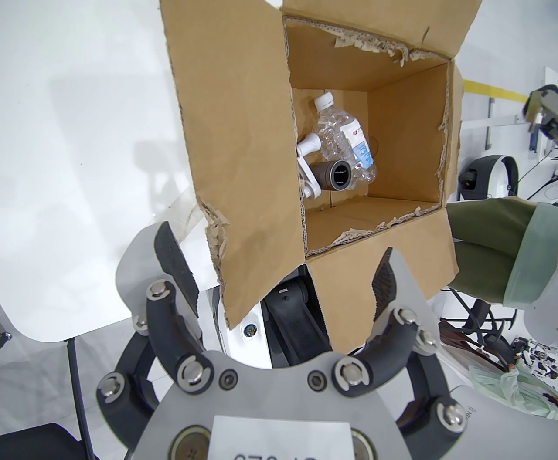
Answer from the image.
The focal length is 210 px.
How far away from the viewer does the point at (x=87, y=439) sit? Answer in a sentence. The point at (x=87, y=439) sits about 585 mm away.
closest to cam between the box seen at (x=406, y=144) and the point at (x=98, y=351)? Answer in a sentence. The box seen at (x=406, y=144) sits closer.
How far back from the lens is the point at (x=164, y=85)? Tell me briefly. Somewhere near 268 mm.
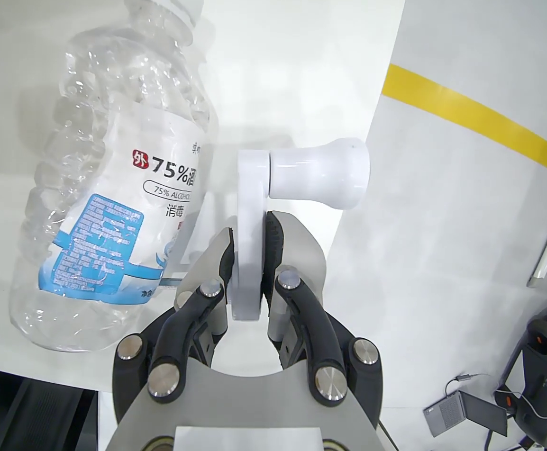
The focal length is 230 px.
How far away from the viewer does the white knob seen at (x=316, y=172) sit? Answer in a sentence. The white knob seen at (x=316, y=172) sits about 105 mm away.
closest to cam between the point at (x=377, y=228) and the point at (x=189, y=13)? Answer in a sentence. The point at (x=189, y=13) sits closer.
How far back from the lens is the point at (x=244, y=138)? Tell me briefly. Somewhere near 139 mm.
